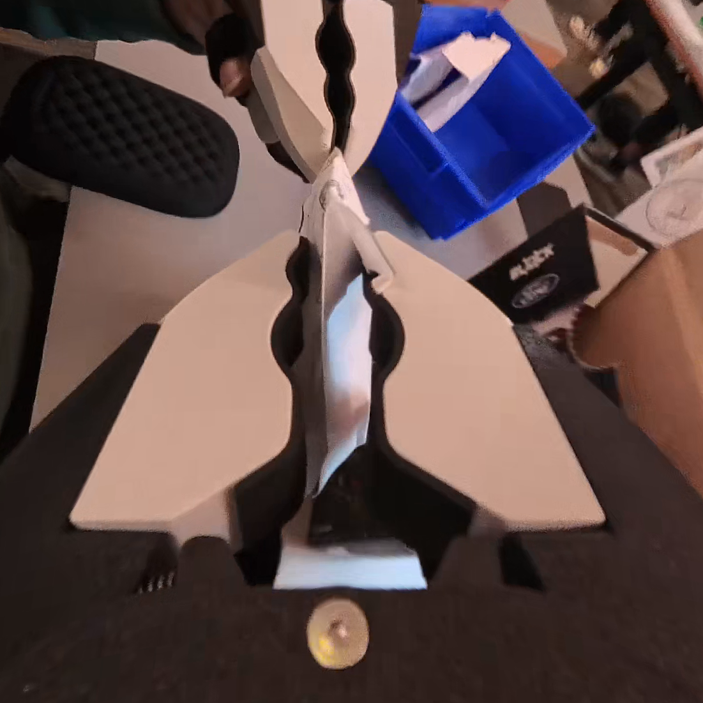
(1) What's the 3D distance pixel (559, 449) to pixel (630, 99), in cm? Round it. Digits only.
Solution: 353
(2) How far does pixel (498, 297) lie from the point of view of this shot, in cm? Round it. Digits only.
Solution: 29
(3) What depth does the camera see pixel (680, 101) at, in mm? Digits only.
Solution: 1809
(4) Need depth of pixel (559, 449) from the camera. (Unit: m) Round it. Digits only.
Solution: 0.08
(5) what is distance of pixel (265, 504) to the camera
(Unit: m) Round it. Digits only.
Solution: 0.07
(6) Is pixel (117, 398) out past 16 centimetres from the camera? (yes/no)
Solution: no
